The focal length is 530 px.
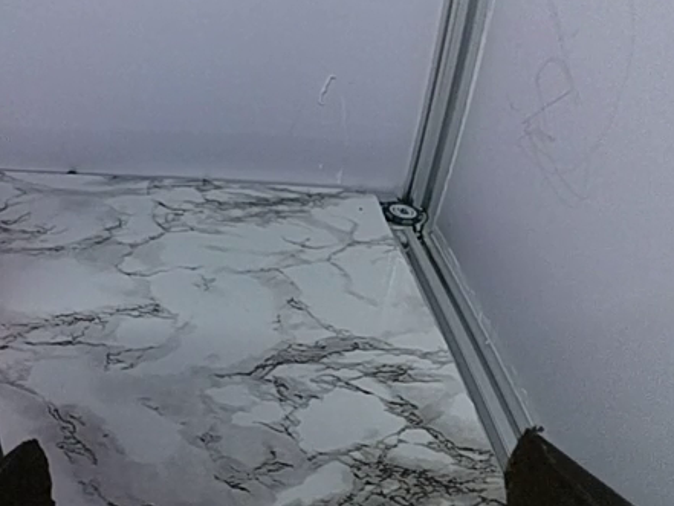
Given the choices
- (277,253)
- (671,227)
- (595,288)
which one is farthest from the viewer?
(277,253)

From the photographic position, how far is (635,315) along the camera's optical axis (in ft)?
0.854

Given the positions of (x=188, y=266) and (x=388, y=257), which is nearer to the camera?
(x=188, y=266)

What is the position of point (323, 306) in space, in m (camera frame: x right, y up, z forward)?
(-0.009, -0.034, 0.340)

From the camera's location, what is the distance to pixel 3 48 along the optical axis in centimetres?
37.7

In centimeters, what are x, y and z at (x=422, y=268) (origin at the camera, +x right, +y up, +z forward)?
(7.0, -1.3, 43.0)

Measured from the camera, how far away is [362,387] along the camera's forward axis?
0.937 ft

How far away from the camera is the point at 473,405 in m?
0.287

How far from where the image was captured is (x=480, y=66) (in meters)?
0.438

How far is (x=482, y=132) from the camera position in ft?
1.440

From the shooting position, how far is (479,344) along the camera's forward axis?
1.194 feet

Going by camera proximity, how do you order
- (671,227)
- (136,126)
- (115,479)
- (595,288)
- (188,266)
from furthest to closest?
1. (136,126)
2. (188,266)
3. (595,288)
4. (671,227)
5. (115,479)

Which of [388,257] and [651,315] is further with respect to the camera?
[388,257]

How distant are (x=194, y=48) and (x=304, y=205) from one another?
167 mm

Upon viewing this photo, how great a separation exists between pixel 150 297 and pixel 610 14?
336 millimetres

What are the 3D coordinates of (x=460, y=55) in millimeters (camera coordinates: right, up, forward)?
(115, 174, 445)

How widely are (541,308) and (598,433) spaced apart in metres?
0.100

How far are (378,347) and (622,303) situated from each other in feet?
0.482

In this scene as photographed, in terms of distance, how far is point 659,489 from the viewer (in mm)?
223

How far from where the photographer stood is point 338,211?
1.469 ft

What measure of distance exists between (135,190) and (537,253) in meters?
0.323

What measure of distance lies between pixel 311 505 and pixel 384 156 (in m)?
0.366
